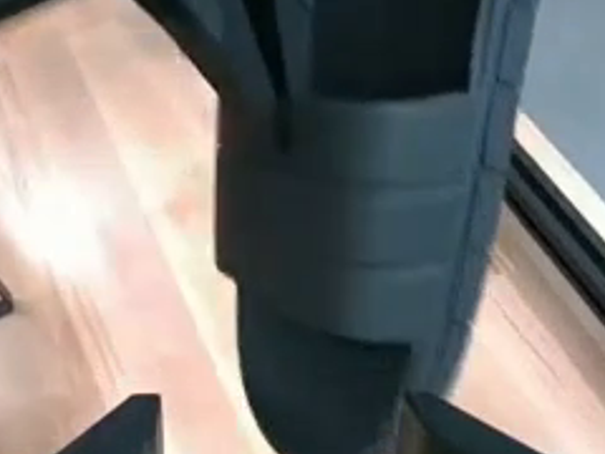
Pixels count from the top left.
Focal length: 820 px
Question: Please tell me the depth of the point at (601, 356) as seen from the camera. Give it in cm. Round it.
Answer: 42 centimetres

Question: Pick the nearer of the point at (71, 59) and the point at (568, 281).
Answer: The point at (568, 281)

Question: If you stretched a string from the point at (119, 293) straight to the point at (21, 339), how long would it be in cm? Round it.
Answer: 6 centimetres

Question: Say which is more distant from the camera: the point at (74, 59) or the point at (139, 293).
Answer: The point at (74, 59)

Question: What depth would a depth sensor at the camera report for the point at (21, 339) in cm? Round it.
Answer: 46 centimetres

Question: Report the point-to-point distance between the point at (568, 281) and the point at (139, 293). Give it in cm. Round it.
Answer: 23 centimetres

